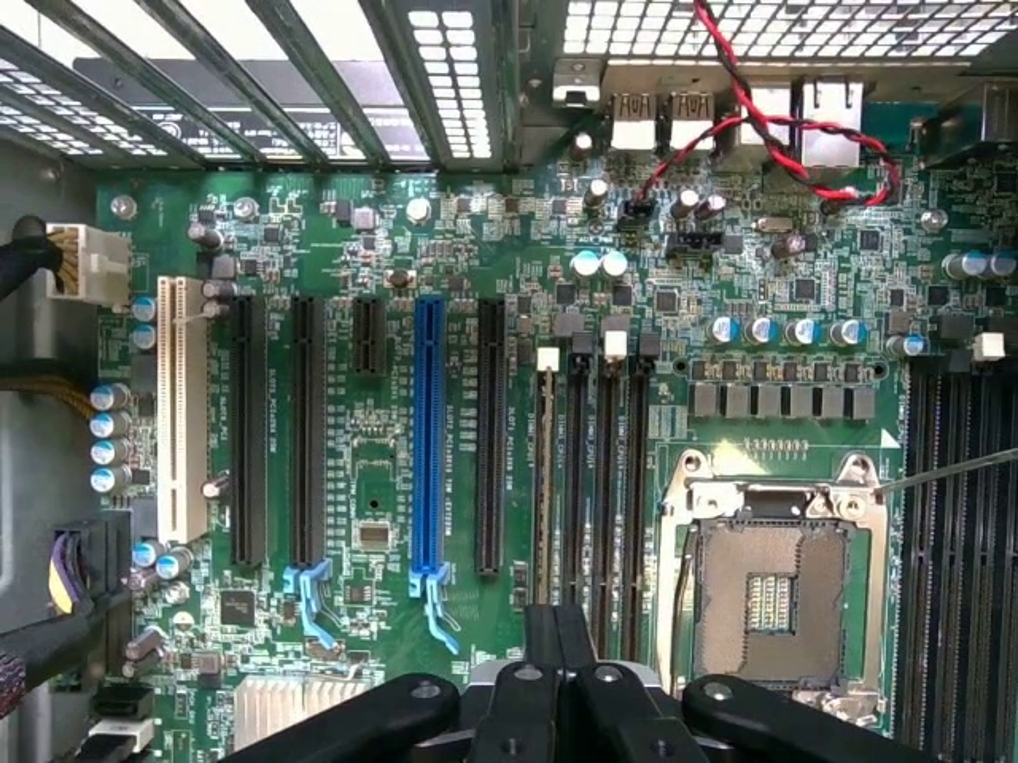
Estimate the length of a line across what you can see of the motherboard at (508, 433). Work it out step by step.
Actual size ≈ 27.1 cm
Endpoints: (102, 450), (908, 418)
Apparent size = sqrt((908 - 102)^2 + (450 - 418)^2) = 807 px
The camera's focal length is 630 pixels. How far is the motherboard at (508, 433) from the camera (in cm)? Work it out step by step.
Depth = focal length * actual size / apparent size = 630 * 27.1 / 807 = 21.2 cm
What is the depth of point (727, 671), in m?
0.212
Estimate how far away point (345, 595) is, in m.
0.216
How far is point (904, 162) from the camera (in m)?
0.207
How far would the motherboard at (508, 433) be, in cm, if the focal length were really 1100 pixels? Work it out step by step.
Depth = focal length * actual size / apparent size = 1100 * 27.1 / 807 = 36.9 cm
